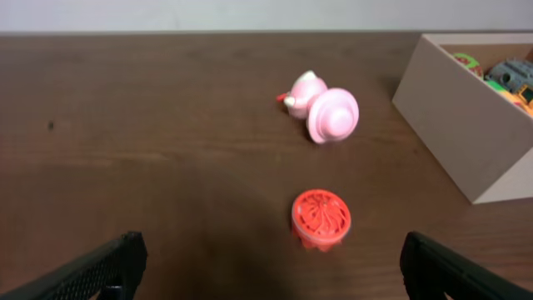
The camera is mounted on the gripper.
Relative to the pink toy, is a rightward gripper move in the camera view a move away from or toward it?
A) toward
B) away from
A
Reading the photo as a north-up map, which of the orange disc or the pink toy would you reach first when walking in from its northern edge?
A) the pink toy
B) the orange disc
A
